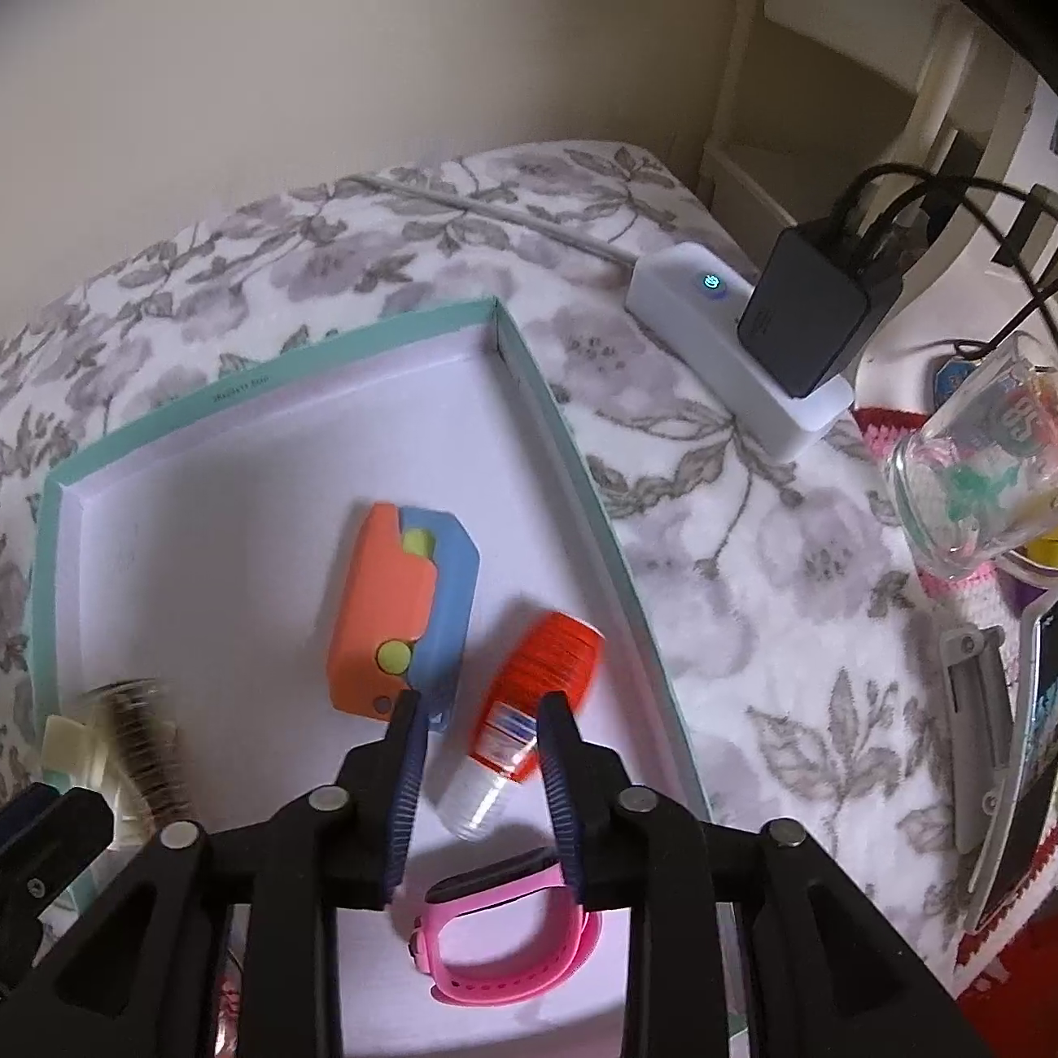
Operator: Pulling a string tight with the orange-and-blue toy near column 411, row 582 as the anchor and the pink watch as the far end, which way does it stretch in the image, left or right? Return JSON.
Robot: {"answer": "right"}
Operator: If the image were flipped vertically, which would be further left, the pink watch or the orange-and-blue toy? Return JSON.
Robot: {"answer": "the orange-and-blue toy"}
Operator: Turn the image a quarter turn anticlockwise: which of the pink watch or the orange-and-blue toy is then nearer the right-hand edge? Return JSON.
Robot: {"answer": "the pink watch"}
